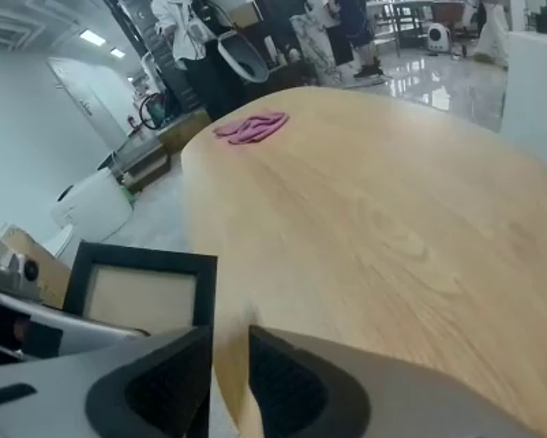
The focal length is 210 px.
Need the closer of the pink cloth at (251, 130) and the point at (81, 139) to the camera.
the pink cloth at (251, 130)
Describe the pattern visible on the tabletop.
Wood grain
Can you tell if the point at (362, 74) is more than 200 inches away from the camera?
No
please estimate depth for the point at (71, 255)
Measure in inches.
I'd estimate 26.9 inches.
Where along the depth axis is the point at (317, 104), counting from the camera? Measure in inches.
Close to 19.9 inches.
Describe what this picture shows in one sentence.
A tilted wrist-camera view shows a crumpled pink cloth on a wooden table, with a black-framed object beside the gripper and a cluttered room behind.
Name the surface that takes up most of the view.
A light wooden tabletop
